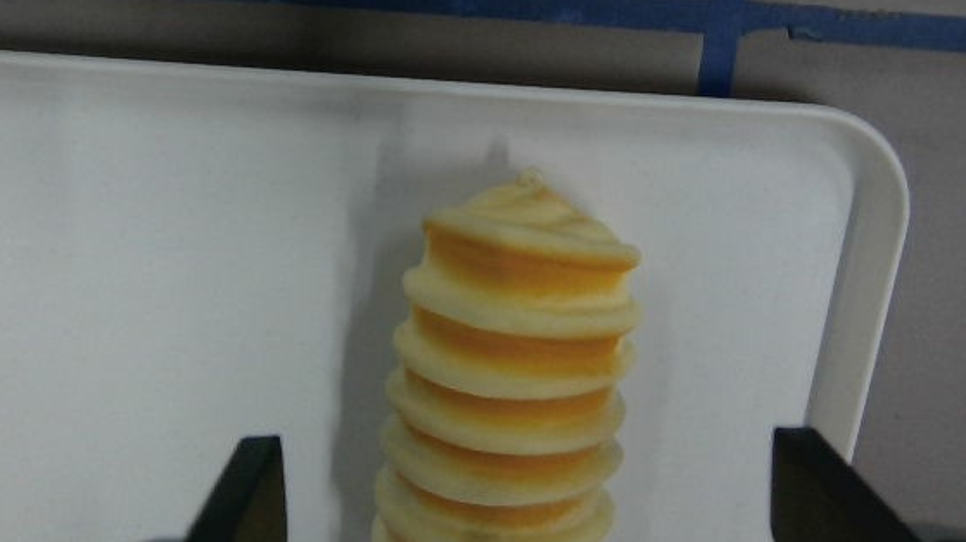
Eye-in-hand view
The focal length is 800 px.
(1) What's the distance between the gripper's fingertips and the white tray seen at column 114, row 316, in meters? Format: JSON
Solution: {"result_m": 0.134}
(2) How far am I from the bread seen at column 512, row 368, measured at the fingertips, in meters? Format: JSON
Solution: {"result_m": 0.036}
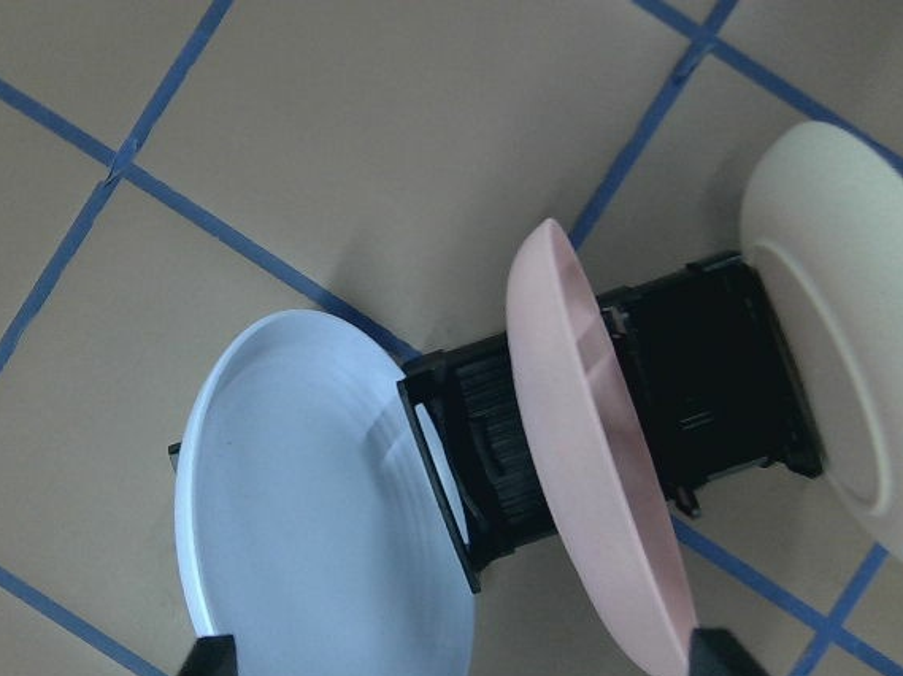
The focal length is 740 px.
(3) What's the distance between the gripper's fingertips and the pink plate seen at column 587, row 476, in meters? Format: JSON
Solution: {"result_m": 0.098}
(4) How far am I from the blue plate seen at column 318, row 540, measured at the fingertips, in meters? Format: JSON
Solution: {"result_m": 0.178}
